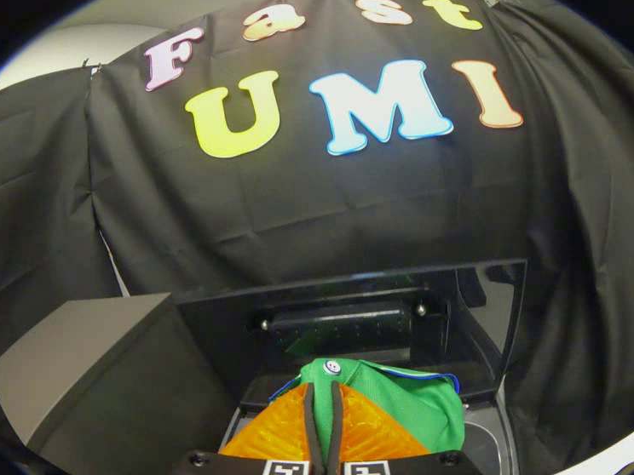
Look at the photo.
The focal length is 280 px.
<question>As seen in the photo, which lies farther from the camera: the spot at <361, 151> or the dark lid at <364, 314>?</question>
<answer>The spot at <361, 151></answer>
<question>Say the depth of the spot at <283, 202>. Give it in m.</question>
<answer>About 0.833 meters</answer>
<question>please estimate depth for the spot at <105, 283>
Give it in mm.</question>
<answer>About 824 millimeters</answer>
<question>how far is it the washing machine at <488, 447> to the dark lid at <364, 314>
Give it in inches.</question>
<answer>About 9.7 inches</answer>
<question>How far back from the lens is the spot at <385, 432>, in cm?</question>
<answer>About 7.6 centimeters</answer>
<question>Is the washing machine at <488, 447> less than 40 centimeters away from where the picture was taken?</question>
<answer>Yes</answer>
